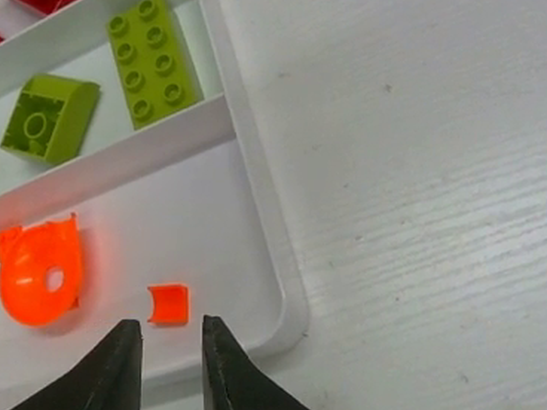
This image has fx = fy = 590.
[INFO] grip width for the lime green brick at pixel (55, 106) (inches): 1.5
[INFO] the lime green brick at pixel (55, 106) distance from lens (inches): 11.3
